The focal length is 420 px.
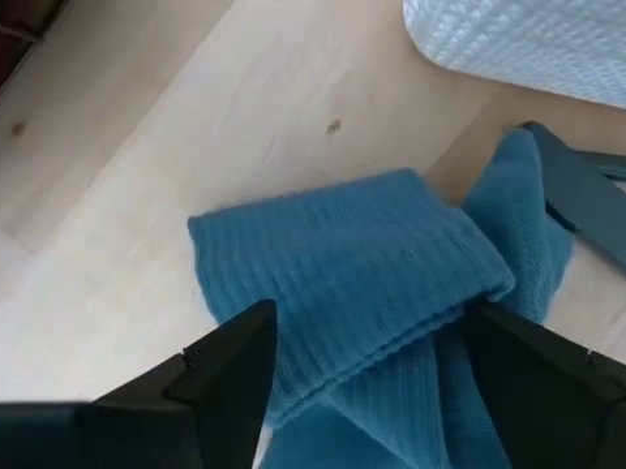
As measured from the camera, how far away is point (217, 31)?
15.2cm

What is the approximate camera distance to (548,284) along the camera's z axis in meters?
0.118

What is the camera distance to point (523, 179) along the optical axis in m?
0.120

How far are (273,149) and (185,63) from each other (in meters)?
0.044

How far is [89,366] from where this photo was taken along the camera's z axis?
6.81 inches

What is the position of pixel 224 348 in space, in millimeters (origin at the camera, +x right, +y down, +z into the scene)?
(-16, 21, 76)

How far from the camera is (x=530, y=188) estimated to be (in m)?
0.119

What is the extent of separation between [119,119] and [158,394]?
0.418 feet

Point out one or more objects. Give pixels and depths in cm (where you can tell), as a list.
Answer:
- folded blue knit cloth (356,282): 11.6 cm
- light wooden tabletop (142,196): 16.3 cm
- white woven bin (586,52)

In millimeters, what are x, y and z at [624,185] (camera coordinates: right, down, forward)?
(111, -17, 145)

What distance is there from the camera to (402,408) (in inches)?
4.31

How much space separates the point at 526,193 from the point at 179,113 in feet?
0.399

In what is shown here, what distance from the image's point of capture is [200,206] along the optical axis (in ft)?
0.531

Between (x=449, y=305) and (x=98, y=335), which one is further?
(x=98, y=335)

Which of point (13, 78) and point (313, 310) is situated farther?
point (13, 78)

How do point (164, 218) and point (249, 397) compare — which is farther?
point (164, 218)

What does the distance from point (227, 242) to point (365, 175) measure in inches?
2.27

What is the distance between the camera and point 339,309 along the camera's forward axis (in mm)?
113
